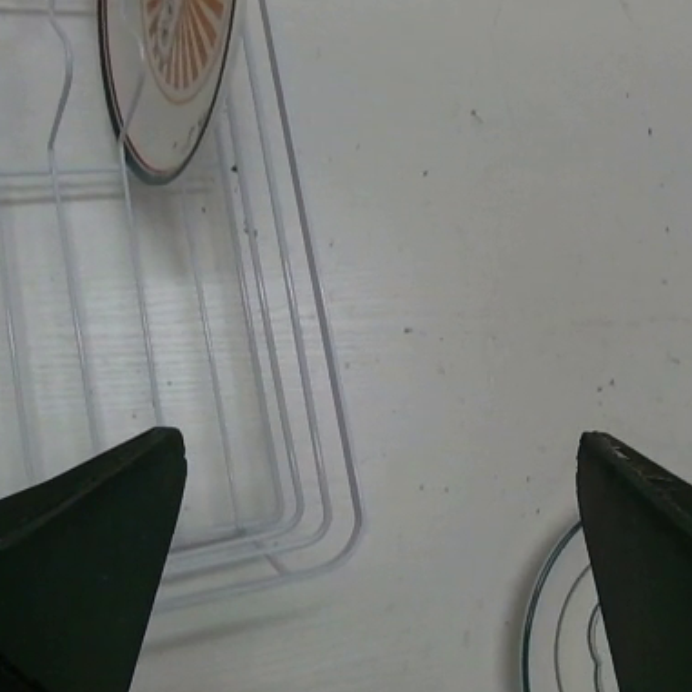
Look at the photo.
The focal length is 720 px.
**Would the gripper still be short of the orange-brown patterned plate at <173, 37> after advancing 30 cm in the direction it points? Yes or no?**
No.

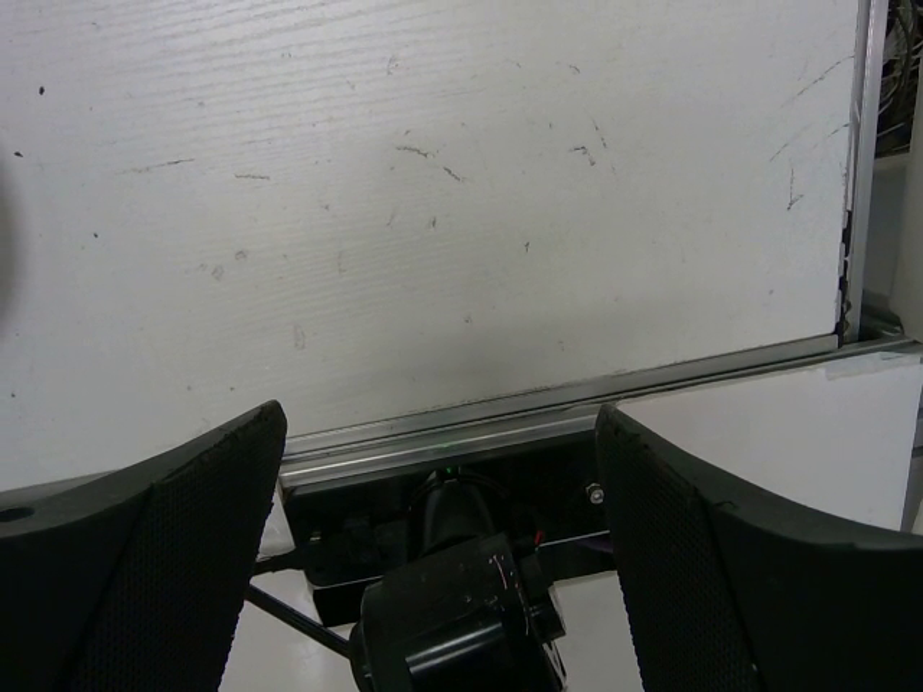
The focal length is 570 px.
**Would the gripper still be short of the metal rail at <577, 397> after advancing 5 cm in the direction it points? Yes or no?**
Yes.

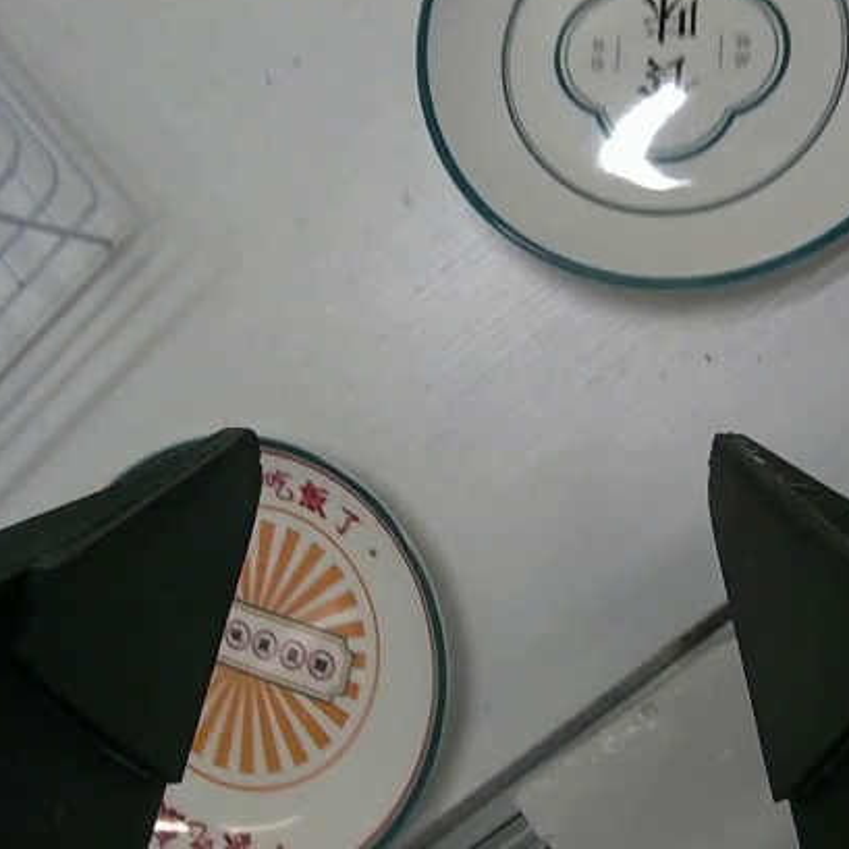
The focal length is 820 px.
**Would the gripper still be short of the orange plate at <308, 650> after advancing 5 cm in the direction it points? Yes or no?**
No.

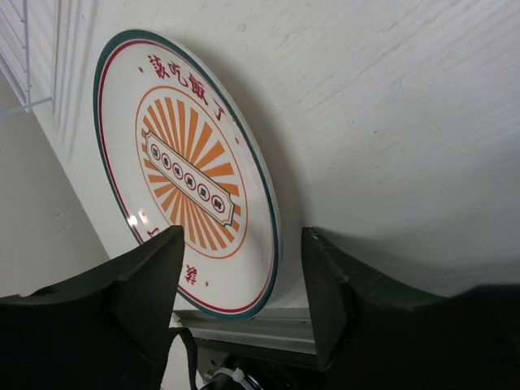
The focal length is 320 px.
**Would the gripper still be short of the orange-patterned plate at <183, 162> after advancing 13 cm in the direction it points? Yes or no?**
No.

